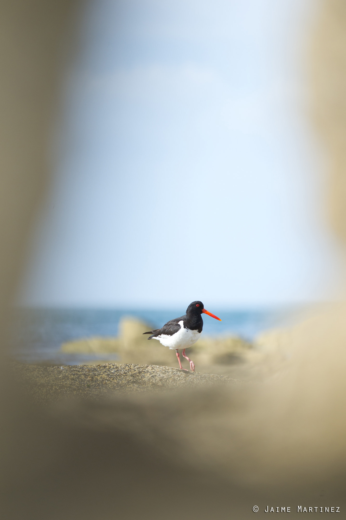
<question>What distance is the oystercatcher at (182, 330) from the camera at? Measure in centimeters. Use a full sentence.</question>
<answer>The range from the camera to the oystercatcher at (182, 330) is 231.7 centimeters.</answer>
